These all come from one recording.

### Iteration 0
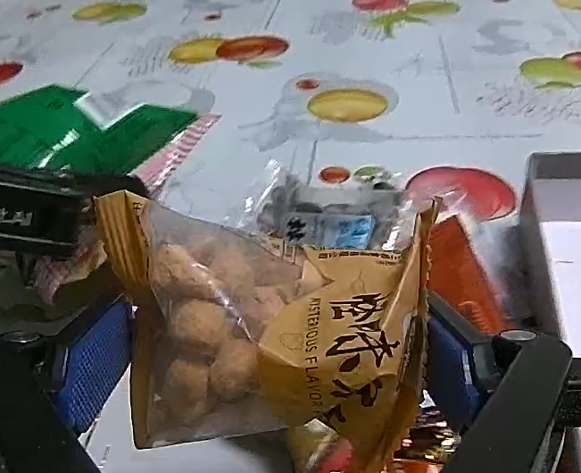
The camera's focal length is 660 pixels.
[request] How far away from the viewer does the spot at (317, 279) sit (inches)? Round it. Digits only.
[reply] 5

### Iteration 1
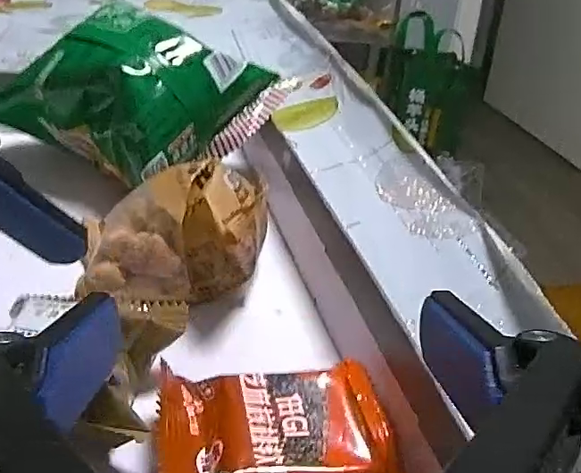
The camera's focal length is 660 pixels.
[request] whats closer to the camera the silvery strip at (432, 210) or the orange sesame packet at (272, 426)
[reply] orange sesame packet
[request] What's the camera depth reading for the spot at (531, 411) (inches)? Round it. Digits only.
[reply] 3
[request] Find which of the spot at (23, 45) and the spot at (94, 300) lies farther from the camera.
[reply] spot at (23, 45)
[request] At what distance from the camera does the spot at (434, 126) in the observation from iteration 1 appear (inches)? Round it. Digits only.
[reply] 69
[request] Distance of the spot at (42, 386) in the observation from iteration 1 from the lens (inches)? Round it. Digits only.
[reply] 4
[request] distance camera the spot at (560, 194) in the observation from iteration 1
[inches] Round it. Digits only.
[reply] 90
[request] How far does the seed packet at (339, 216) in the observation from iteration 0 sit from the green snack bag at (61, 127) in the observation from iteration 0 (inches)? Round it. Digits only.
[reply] 5
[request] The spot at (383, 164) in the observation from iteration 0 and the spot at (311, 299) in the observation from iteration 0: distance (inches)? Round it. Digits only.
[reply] 10
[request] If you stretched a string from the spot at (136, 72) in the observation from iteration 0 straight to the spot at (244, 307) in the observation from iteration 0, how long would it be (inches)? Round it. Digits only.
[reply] 17
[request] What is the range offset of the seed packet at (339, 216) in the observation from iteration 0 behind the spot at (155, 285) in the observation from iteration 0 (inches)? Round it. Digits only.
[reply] 6
